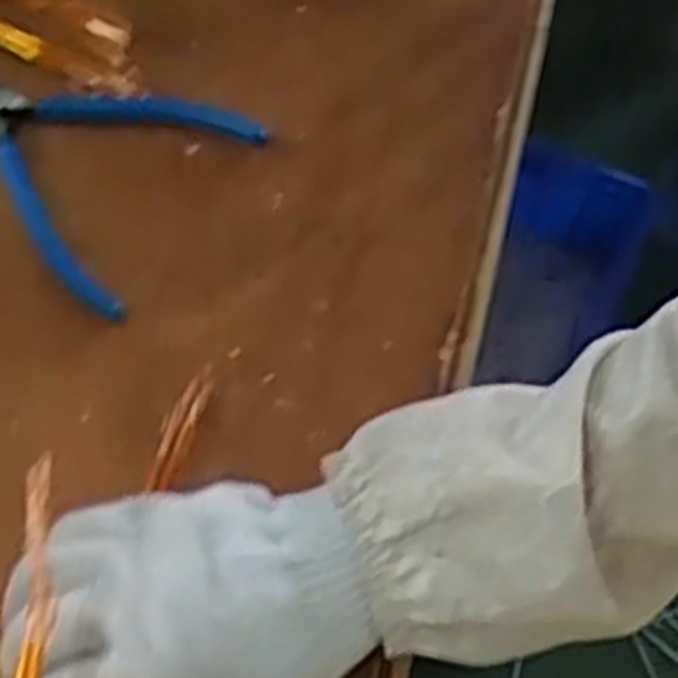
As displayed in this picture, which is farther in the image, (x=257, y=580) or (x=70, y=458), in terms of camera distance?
(x=70, y=458)

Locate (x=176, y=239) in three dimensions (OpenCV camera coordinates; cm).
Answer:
(-7.1, -4.4, 51.8)

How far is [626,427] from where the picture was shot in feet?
1.344

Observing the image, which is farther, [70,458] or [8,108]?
[8,108]

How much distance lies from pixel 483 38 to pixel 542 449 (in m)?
0.270

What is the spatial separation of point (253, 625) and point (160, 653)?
3.1 centimetres

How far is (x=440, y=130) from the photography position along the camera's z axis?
564 mm

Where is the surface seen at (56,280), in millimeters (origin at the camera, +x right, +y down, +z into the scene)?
(-119, -25, 497)

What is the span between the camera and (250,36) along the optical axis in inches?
22.51

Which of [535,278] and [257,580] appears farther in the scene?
[535,278]

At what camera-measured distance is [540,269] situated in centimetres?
134.2

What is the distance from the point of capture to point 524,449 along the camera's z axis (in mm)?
412

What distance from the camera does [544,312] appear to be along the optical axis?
4.384 feet

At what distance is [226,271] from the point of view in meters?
0.514

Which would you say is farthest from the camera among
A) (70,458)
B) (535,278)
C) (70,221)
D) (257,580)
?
(535,278)

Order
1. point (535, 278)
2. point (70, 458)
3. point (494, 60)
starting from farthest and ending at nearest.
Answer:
point (535, 278) → point (494, 60) → point (70, 458)

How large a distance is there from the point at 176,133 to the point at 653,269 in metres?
0.925

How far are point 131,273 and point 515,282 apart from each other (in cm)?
88.0

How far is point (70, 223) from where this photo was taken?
51.4cm

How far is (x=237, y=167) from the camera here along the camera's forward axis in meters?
0.537

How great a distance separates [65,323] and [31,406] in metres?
0.038

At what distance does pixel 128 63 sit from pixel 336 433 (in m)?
0.208

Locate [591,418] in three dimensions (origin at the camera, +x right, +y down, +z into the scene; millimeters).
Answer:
(87, 28, 417)
